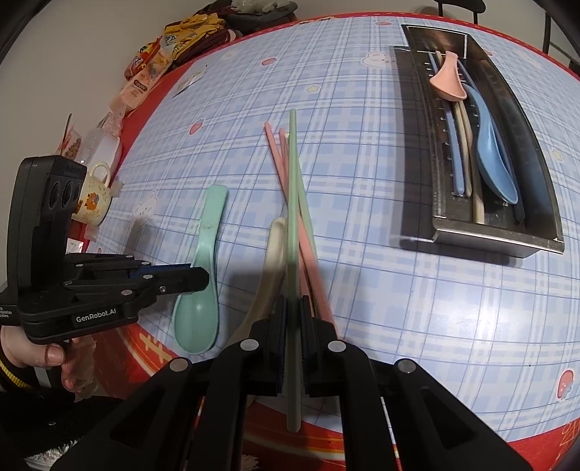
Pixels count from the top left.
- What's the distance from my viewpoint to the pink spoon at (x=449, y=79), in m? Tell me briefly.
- Roughly 0.126 m from the viewpoint.
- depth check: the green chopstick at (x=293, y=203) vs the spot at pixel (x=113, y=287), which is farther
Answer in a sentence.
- It's the green chopstick at (x=293, y=203).
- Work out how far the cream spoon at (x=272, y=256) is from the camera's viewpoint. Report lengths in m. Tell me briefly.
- Roughly 0.163 m from the viewpoint.
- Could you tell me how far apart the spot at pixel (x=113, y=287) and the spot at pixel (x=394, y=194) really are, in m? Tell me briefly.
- Best guess: 0.196 m.
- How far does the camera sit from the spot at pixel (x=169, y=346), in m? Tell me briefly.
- About 0.176 m from the camera.
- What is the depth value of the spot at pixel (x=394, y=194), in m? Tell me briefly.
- 0.148 m from the camera.
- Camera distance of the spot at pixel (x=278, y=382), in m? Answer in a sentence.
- Its depth is about 0.067 m.
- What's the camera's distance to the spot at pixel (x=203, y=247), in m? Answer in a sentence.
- The spot at pixel (x=203, y=247) sits about 0.186 m away.
